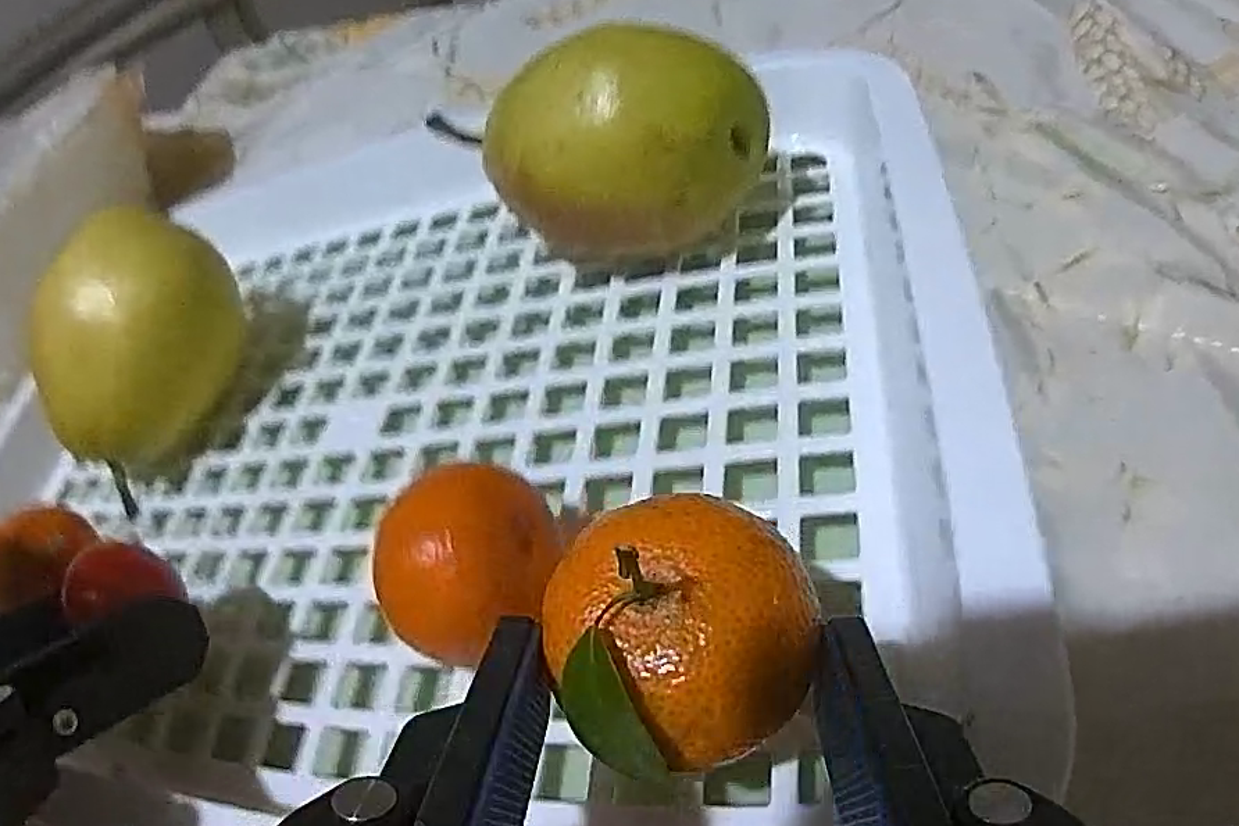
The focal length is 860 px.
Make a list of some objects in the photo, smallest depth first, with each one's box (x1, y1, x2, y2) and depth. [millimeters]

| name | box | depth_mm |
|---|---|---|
| small orange fruit | [540, 494, 820, 772] | 105 |
| small orange fruit | [371, 462, 561, 666] | 138 |
| green-yellow pear | [483, 24, 770, 262] | 196 |
| green-yellow pear | [28, 207, 247, 466] | 200 |

